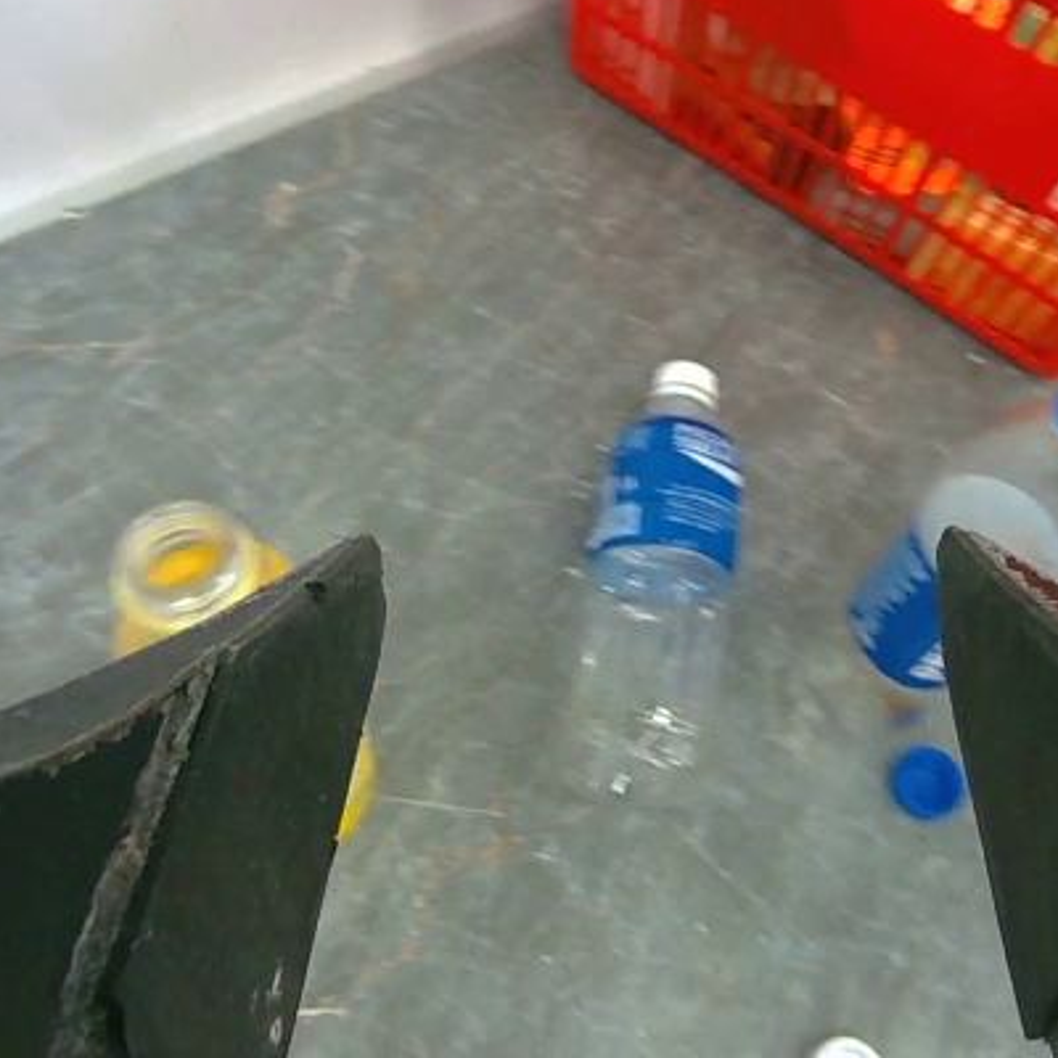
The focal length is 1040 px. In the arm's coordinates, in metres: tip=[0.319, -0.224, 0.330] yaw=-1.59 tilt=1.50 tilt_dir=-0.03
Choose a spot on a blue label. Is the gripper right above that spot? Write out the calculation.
Blue label: pixel (675, 477)
Where the gripper would land: (527, 951)
Error right in the image ≈ 0.048 m
Error up in the image ≈ 0.183 m
Image right, in the arm's axes = (cos(yaw), sin(yaw)) = (cos(-1.59), sin(-1.59)) = (-0.019, -1.000)
Image up, in the arm's axes = (-sin(yaw), cos(yaw)) = (1.000, -0.019)
Move = error right × image right + error up × image up = 0.048 × (-0.019, -1.000) + 0.183 × (1.000, -0.019) = (0.182, -0.051) m
New position = tip + move = (0.319, -0.224) + (0.182, -0.051) = (0.501, -0.275) m
Length of the move = √(0.182² + (-0.051)²) = 0.189 m
Lined up (within 0.02 m)? 0.189 ≥ 0.02, so no
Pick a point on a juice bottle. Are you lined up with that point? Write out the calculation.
Juice bottle: pixel (189, 562)
Where the gripper would land: (527, 951)
Error right in the image ≈ -0.096 m
Error up in the image ≈ 0.046 m
Image right, in the arm's axes = (cos(yaw), sin(yaw)) = (cos(-1.59), sin(-1.59)) = (-0.019, -1.000)
Image up, in the arm's axes = (-sin(yaw), cos(yaw)) = (1.000, -0.019)
Move = error right × image right + error up × image up = -0.096 × (-0.019, -1.000) + 0.046 × (1.000, -0.019) = (0.048, 0.095) m
New position = tip + move = (0.319, -0.224) + (0.048, 0.095) = (0.367, -0.129) m
Length of the move = √(0.048² + 0.095²) = 0.106 m
Lined up (within 0.02 m)? 0.106 ≥ 0.02, so no
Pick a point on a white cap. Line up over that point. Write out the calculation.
White cap: pixel (694, 382)
Where the gripper would land: (527, 951)
Error right in the image ≈ 0.061 m
Error up in the image ≈ 0.251 m
Image right, in the arm's axes = (cos(yaw), sin(yaw)) = (cos(-1.59), sin(-1.59)) = (-0.019, -1.000)
Image up, in the arm's axes = (-sin(yaw), cos(yaw)) = (1.000, -0.019)
Move = error right × image right + error up × image up = 0.061 × (-0.019, -1.000) + 0.251 × (1.000, -0.019) = (0.250, -0.066) m
New position = tip + move = (0.319, -0.224) + (0.250, -0.066) = (0.569, -0.290) m
Length of the move = √(0.250² + (-0.066)²) = 0.259 m
Lined up before the move (within 0.02 m)? 0.259 ≥ 0.02, so no
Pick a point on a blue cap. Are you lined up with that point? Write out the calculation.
Blue cap: pixel (929, 786)
Where the gripper would land: (527, 951)
Error right in the image ≈ 0.175 m
Error up in the image ≈ 0.071 m
Image right, in the arm's axes = (cos(yaw), sin(yaw)) = (cos(-1.59), sin(-1.59)) = (-0.019, -1.000)
Image up, in the arm's axes = (-sin(yaw), cos(yaw)) = (1.000, -0.019)
Move = error right × image right + error up × image up = 0.175 × (-0.019, -1.000) + 0.071 × (1.000, -0.019) = (0.068, -0.176) m
New position = tip + move = (0.319, -0.224) + (0.068, -0.176) = (0.387, -0.400) m
Length of the move = √(0.068² + (-0.176)²) = 0.189 m
Lined up (within 0.02 m)? 0.189 ≥ 0.02, so no
